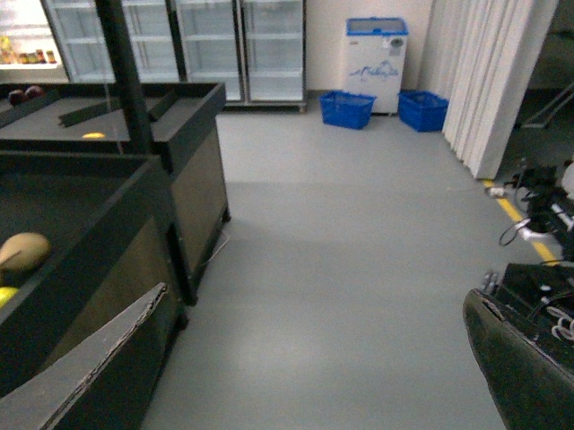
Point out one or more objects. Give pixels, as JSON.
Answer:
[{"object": "white curtain", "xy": [484, 72]}, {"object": "white chest freezer", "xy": [377, 54]}]

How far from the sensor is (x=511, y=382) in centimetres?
8.1

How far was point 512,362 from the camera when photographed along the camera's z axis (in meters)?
0.080

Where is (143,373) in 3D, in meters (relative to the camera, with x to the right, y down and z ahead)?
(-0.034, 0.037, 0.084)

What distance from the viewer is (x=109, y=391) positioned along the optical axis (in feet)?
0.236

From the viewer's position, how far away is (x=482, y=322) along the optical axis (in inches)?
3.58

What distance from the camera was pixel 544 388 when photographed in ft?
0.236

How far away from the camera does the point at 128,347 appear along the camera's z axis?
77 millimetres

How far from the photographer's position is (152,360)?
3.48 inches

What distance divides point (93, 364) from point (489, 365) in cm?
9.0

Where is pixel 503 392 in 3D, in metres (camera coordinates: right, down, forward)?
(0.051, 0.041, 0.083)

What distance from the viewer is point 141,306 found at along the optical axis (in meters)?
0.086
